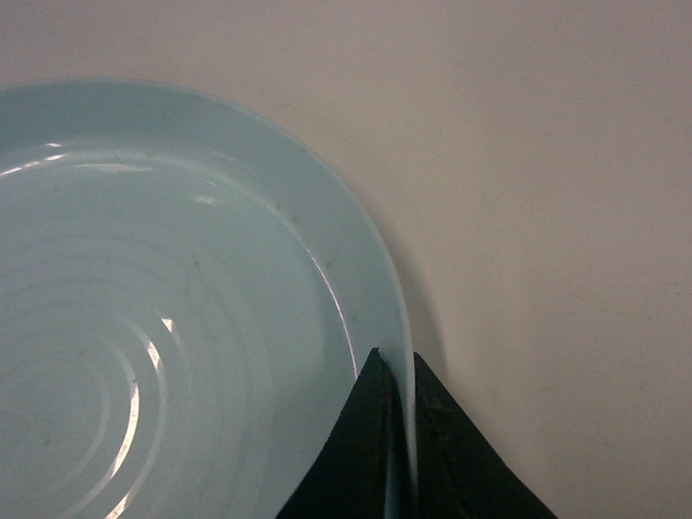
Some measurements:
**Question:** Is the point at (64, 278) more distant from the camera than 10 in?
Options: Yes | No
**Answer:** No

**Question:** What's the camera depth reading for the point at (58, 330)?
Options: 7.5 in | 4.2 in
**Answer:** 4.2 in

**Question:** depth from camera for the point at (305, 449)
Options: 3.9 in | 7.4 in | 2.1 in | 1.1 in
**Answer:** 3.9 in

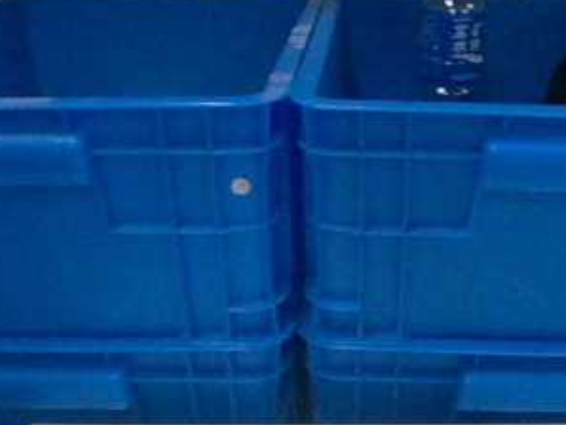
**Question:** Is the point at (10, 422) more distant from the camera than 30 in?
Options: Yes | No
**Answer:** No

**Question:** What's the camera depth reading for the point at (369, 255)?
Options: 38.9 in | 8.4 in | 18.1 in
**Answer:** 18.1 in

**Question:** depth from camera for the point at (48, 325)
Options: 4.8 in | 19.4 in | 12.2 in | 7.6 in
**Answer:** 19.4 in

